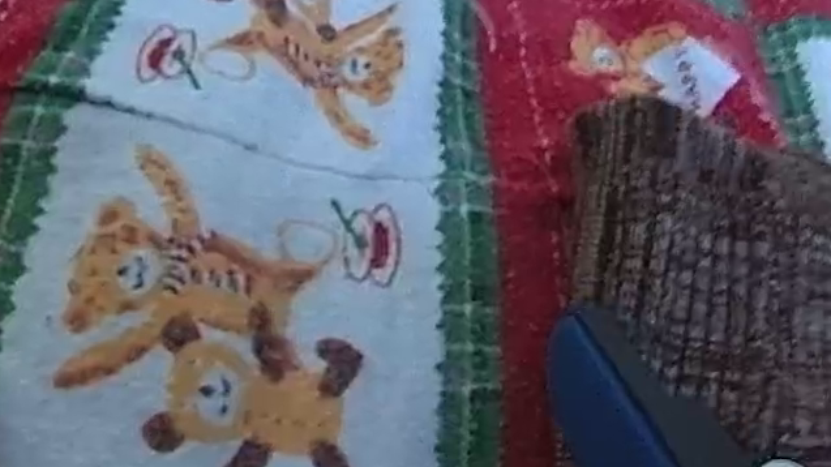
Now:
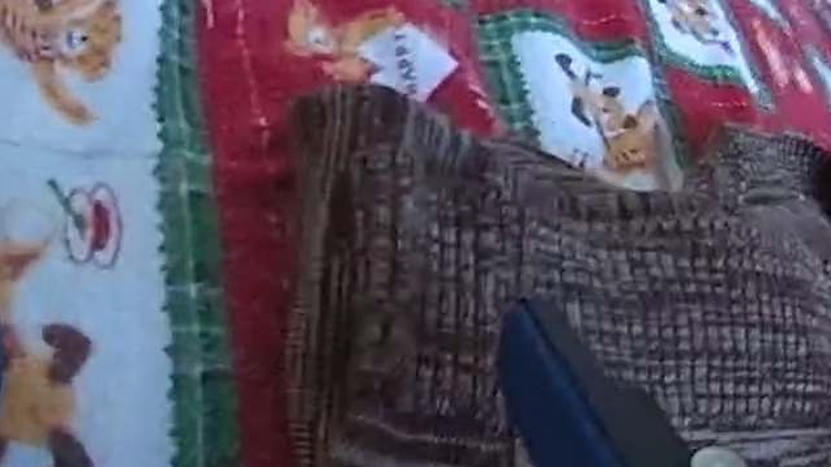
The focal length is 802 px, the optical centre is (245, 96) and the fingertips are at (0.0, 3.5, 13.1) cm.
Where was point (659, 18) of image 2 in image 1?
out of view
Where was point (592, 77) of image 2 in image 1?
out of view
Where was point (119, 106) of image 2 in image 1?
[402, 129]
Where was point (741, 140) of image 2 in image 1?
out of view
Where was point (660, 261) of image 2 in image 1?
out of view
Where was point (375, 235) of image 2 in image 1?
[628, 255]
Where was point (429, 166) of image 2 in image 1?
[703, 177]
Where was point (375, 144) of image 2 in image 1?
[644, 158]
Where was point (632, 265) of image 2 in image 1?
out of view
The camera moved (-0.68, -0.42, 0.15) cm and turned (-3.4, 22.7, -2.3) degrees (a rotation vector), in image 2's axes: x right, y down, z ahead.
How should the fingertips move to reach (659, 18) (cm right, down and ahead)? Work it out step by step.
Match in image 1: out of view, so can't triangulate
Depth ≈ 26.8 cm
Right of the camera ≈ 15.4 cm
Down from the camera ≈ -2.9 cm
From the fingertips = (right, down, depth) - fingertips = (15.4, -2.9, 26.8) - (0.0, 3.5, 13.1) = (15.4, -6.4, 13.7) cm
Between the fingers? no
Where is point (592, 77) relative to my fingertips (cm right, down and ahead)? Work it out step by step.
Match in image 1: out of view, so can't triangulate
Depth ≈ 21.7 cm
Right of the camera ≈ 10.1 cm
Down from the camera ≈ -0.5 cm
From the fingertips = (right, down, depth) - fingertips = (10.1, -0.5, 21.7) - (0.0, 3.5, 13.1) = (10.1, -4.0, 8.6) cm
Between the fingers? no
